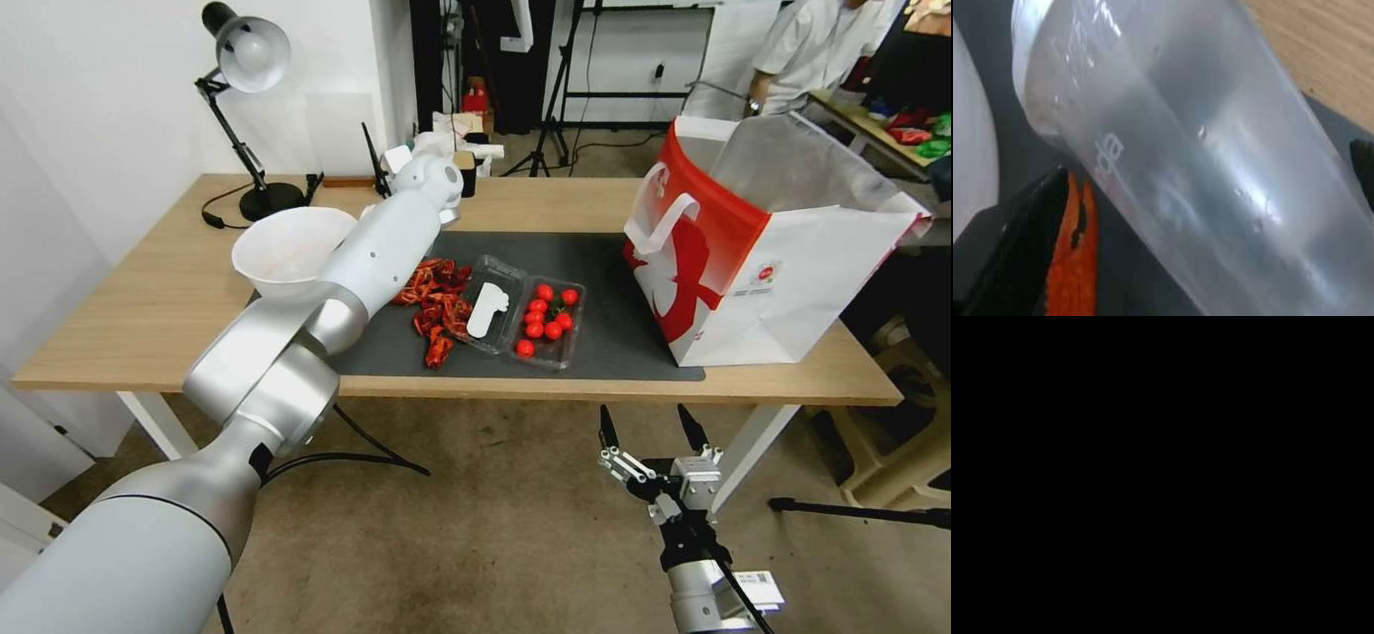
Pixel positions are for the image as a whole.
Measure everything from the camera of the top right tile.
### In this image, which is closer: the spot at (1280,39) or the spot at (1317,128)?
the spot at (1317,128)

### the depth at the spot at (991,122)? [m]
0.179 m

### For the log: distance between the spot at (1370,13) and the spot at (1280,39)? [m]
0.061 m

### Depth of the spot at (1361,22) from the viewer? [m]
0.200 m

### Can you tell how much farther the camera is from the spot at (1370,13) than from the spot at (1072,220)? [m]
0.048 m

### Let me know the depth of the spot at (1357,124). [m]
0.181 m

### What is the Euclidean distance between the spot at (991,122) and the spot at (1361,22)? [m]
0.217 m

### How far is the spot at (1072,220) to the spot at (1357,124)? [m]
0.153 m

